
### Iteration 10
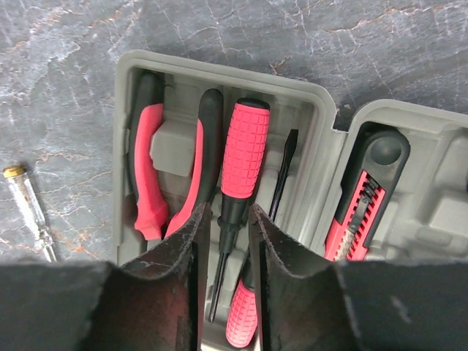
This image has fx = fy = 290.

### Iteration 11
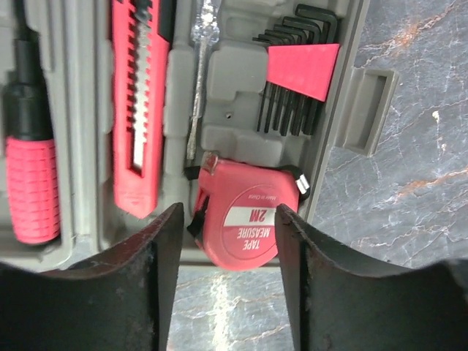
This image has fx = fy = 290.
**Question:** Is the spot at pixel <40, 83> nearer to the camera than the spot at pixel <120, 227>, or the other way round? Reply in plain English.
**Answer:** The spot at pixel <40, 83>, it seems.

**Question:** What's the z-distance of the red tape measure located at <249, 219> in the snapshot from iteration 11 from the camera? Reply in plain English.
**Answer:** Its depth is about 0.147 m.

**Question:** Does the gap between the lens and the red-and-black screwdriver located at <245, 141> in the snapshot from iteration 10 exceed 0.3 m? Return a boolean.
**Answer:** False

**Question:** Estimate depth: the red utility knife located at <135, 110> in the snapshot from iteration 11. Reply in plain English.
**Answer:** Roughly 0.138 m.

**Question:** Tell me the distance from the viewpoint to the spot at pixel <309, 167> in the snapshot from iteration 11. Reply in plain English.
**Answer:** It's about 0.163 m away.

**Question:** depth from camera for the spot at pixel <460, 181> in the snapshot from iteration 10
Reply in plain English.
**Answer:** Roughly 0.147 m from the viewpoint.

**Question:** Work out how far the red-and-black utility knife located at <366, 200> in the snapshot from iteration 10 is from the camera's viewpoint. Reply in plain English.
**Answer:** 0.157 m, roughly.

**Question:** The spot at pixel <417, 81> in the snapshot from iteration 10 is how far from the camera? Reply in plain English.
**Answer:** Approximately 0.149 m.

